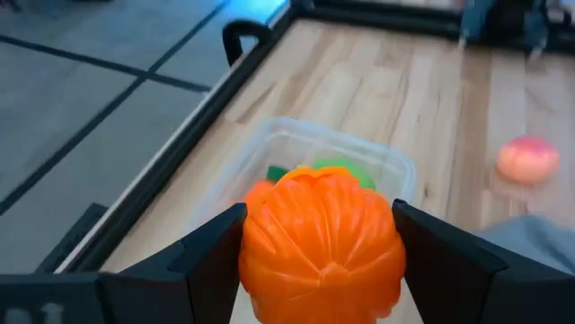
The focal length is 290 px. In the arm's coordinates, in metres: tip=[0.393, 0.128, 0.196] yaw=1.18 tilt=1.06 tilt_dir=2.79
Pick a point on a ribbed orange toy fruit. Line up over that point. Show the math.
Ribbed orange toy fruit: at (322, 255)
Going straight down, the gripper lands at: (317, 215)
Gap right in the picture ≈ 0.000 m
Gap up in the picture ≈ -0.026 m
Picture right, in the arm's axes = (cos(yaw), sin(yaw)) = (cos(1.18), sin(1.18)) = (0.381, 0.925)
Picture up, in the arm's axes = (-sin(yaw), cos(yaw)) = (-0.925, 0.381)
Move = gap right × picture right + gap up × picture up = 0.000 × (0.381, 0.925) + (-0.026) × (-0.925, 0.381) = (0.024, -0.010) m
Goal = tip + move = (0.393, 0.128) + (0.024, -0.010) = (0.417, 0.118) m
Distance to move = √(0.024² + (-0.010)²) = 0.026 m
Lined up already (within 0.02 m)? 0.026 ≥ 0.02, so no
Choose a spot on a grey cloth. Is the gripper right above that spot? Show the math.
Grey cloth: at (527, 235)
Going straight down, the gripper lands at: (317, 215)
Gap right in the picture ≈ 0.193 m
Gap up in the picture ≈ 0.064 m (measured in the arm's xy plane; from this camera angle, the point appears below the landing spot)
Picture right, in the arm's axes = (cos(yaw), sin(yaw)) = (cos(1.18), sin(1.18)) = (0.381, 0.925)
Picture up, in the arm's axes = (-sin(yaw), cos(yaw)) = (-0.925, 0.381)
Move = gap right × picture right + gap up × picture up = 0.193 × (0.381, 0.925) + 0.064 × (-0.925, 0.381) = (0.014, 0.203) m
Goal = tip + move = (0.393, 0.128) + (0.014, 0.203) = (0.407, 0.331) m
Distance to move = √(0.014² + 0.203²) = 0.203 m
Lined up (within 0.02 m)? 0.203 ≥ 0.02, so no
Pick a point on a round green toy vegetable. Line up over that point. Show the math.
Round green toy vegetable: at (344, 160)
Going straight down, the gripper lands at: (317, 215)
Gap right in the picture ≈ 0.036 m
Gap up in the picture ≈ 0.144 m
Picture right, in the arm's axes = (cos(yaw), sin(yaw)) = (cos(1.18), sin(1.18)) = (0.381, 0.925)
Picture up, in the arm's axes = (-sin(yaw), cos(yaw)) = (-0.925, 0.381)
Move = gap right × picture right + gap up × picture up = 0.036 × (0.381, 0.925) + 0.144 × (-0.925, 0.381) = (-0.119, 0.088) m
Goal = tip + move = (0.393, 0.128) + (-0.119, 0.088) = (0.274, 0.216) m
Distance to move = √((-0.119)² + 0.088²) = 0.148 m
Lined up already (within 0.02 m)? 0.148 ≥ 0.02, so no
